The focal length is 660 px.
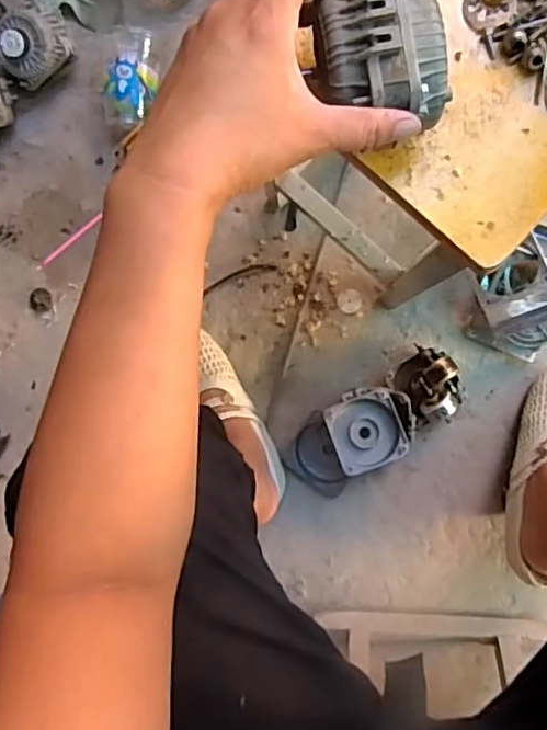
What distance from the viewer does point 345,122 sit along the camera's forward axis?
32.0cm

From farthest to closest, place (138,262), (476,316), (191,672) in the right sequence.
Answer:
(476,316)
(191,672)
(138,262)

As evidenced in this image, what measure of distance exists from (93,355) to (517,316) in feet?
2.026

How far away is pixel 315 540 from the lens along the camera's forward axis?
85.9 centimetres

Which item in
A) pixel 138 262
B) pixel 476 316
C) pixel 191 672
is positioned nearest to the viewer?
pixel 138 262

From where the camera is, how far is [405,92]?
323 millimetres

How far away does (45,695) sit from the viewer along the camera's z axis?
26.5 centimetres

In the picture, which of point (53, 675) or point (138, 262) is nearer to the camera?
point (53, 675)

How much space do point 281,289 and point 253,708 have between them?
1.741 feet

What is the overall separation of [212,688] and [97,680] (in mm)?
148

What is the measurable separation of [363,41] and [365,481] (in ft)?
2.056

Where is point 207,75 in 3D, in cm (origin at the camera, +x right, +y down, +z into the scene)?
(-3.0, -13.4, 29.7)

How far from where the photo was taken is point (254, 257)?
2.813 feet

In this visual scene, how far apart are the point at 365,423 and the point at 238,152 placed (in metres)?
0.543

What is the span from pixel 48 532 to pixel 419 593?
2.106 ft

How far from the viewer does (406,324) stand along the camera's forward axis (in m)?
0.846

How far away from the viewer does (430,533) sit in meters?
0.851

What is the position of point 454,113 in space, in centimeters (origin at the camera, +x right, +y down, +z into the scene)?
(11.5, -15.9, 40.2)

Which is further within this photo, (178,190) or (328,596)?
(328,596)

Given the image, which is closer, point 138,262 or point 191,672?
point 138,262

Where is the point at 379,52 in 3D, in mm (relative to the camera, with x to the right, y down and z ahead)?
(54, -157, 319)

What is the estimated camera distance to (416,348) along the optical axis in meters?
0.821

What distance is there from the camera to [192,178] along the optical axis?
0.300 metres
